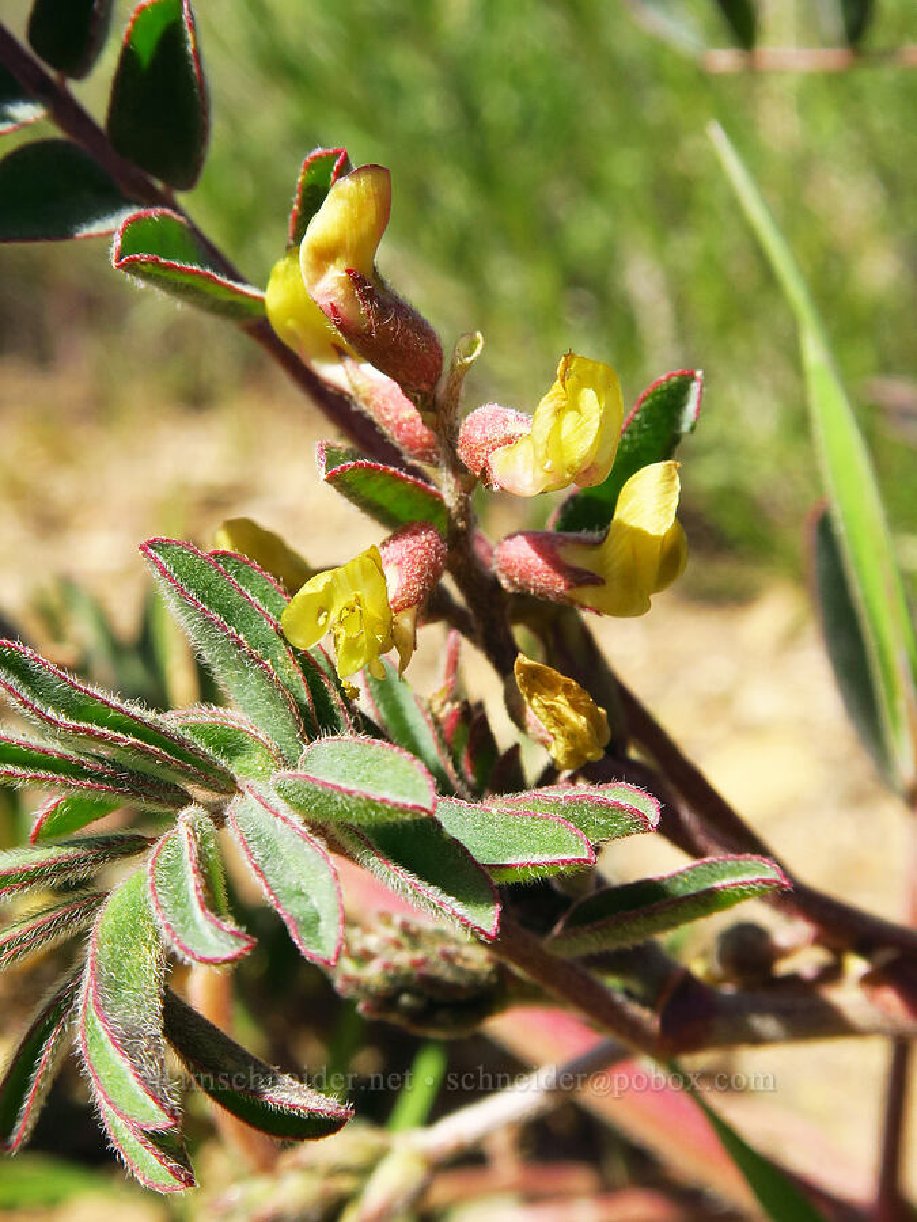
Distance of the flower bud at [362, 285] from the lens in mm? 75 mm
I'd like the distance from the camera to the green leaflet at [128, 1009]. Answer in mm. 70 mm
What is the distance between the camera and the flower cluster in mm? 74 mm
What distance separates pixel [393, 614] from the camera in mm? 74 mm
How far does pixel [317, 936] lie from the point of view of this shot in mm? 68 mm
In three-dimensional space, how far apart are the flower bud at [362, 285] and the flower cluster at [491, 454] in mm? 9 mm
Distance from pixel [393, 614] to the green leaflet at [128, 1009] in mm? 19 mm
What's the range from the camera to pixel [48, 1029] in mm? 76 mm
